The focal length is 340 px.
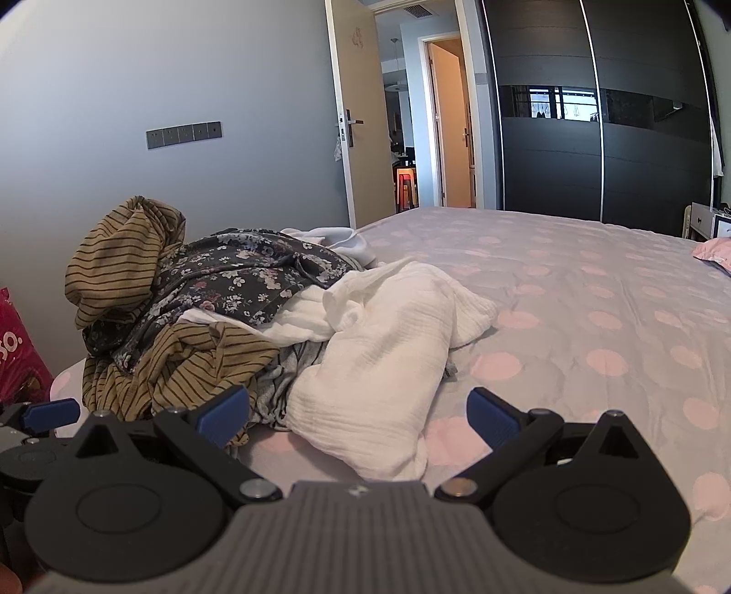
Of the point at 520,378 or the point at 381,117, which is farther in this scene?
the point at 381,117

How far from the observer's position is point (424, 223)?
1.30 metres

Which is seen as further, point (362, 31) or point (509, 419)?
point (362, 31)

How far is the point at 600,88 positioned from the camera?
1485 mm

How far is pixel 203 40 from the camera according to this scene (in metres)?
1.22

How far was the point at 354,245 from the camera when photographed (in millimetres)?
730

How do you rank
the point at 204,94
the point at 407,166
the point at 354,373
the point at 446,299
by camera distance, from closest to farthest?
the point at 354,373
the point at 446,299
the point at 204,94
the point at 407,166

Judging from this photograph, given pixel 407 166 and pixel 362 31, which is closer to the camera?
pixel 362 31

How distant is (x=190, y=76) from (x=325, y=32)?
107.0 centimetres

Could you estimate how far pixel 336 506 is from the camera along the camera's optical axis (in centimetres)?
5.2

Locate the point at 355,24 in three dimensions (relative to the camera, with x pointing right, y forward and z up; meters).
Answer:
(-0.037, 1.850, 2.055)

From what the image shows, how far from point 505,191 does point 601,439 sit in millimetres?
2555

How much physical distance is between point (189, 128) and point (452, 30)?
2.90 m

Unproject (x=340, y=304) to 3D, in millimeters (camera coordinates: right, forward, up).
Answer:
(-27, 463, 6)

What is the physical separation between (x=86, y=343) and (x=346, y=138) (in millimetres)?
1958

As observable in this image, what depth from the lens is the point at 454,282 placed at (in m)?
0.52

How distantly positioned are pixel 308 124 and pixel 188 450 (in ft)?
7.13

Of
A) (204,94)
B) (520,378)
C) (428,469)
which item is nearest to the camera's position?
(428,469)

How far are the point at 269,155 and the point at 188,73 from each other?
0.68 m

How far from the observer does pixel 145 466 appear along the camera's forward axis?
55 mm

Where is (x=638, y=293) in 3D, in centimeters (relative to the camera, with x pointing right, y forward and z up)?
(63.3, 59.0, 3.6)

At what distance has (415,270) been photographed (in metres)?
0.53

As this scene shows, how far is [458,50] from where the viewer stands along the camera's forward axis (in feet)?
9.86
